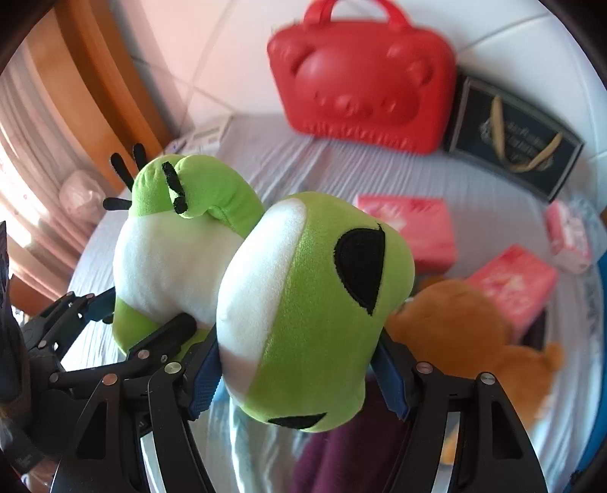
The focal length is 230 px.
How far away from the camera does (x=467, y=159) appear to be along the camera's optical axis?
1.069ft

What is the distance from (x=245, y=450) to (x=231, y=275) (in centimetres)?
21.2

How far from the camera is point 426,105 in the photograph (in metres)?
0.243

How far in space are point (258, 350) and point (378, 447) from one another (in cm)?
15.6

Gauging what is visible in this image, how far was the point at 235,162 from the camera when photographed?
0.420 meters

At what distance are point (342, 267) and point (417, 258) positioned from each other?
16.2 cm

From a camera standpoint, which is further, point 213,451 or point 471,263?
point 471,263

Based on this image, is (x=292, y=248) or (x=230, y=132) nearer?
(x=292, y=248)

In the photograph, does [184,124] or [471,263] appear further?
[184,124]

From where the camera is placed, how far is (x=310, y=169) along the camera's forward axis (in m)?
0.373

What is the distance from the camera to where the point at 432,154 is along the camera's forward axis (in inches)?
13.90

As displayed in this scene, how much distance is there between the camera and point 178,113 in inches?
21.85

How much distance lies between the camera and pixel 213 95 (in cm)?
49.1

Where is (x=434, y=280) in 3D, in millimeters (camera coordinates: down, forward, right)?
(25, 228, 152)

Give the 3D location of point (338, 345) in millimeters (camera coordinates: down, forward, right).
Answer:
(34, 86, 16)

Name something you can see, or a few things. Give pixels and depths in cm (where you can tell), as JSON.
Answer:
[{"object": "red bear case", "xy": [360, 79], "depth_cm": 24.8}, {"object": "black gift bag", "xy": [516, 140]}, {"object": "brown plush", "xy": [470, 333], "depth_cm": 12.7}]

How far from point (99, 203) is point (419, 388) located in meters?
1.390

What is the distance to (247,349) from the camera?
8.5cm
